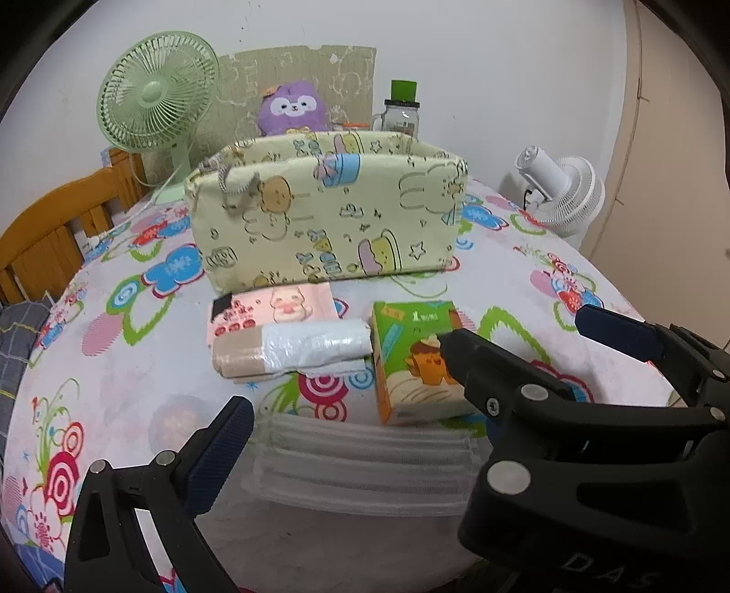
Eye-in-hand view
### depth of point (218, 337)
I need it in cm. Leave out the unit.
15.7

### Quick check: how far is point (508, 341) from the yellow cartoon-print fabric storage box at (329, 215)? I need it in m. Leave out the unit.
0.152

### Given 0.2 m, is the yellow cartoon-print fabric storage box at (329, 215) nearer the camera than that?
yes

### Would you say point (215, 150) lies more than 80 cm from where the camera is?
no

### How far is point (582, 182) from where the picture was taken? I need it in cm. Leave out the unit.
52.6

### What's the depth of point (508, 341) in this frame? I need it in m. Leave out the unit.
0.184

